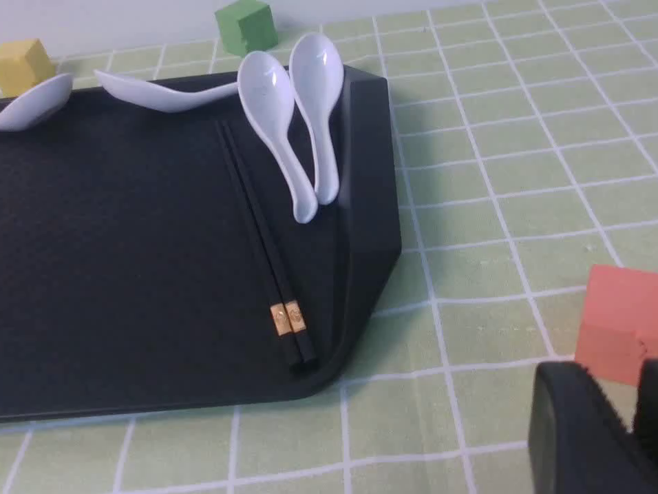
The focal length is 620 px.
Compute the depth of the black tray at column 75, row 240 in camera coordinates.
Roughly 37.1 cm from the viewpoint.

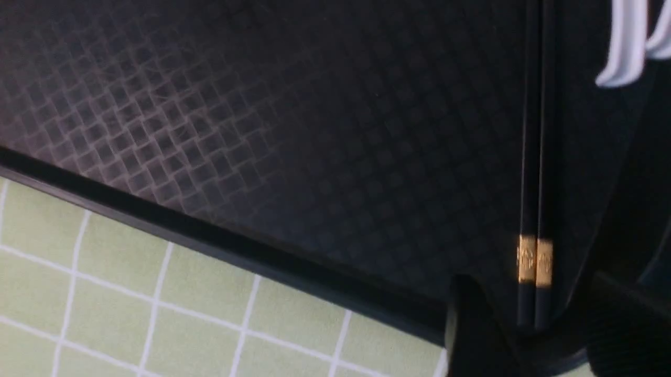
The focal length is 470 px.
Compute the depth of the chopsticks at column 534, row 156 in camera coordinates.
Roughly 20.8 cm from the viewpoint.

